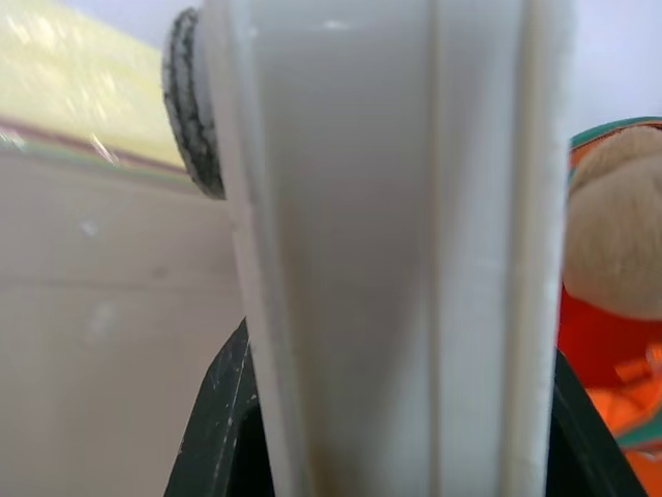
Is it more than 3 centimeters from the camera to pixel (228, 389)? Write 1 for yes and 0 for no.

1

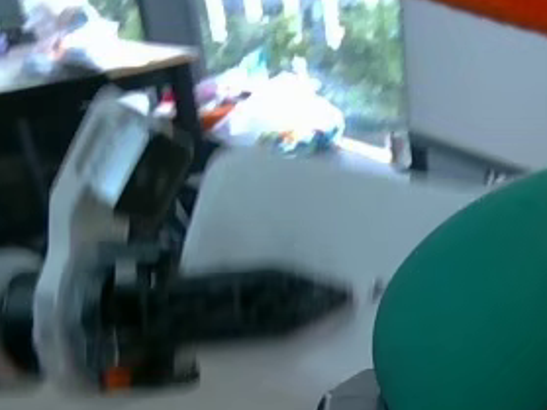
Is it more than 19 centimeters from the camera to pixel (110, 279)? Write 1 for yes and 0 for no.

1

